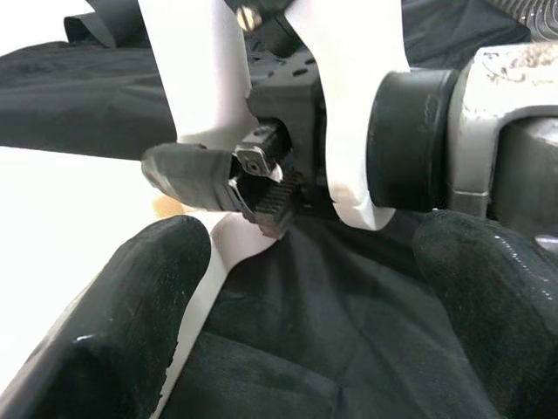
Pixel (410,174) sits 3.8 inches from the camera.
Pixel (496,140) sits 3.3 inches from the camera.
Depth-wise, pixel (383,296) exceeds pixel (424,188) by 2.8 inches.
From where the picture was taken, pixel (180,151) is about 5.2 inches away.
